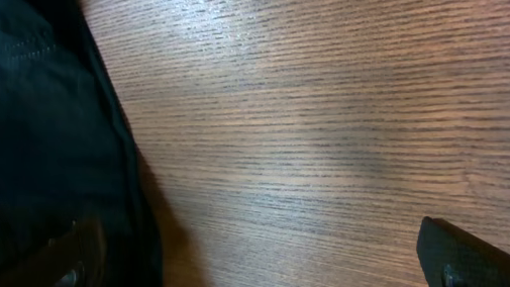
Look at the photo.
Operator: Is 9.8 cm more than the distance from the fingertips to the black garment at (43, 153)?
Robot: No.
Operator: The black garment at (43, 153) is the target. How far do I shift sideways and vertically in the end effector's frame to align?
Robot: Left 14.0 cm; down 3.6 cm.
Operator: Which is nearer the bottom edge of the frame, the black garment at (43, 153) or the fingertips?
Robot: The fingertips.
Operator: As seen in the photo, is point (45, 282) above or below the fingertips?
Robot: Below.
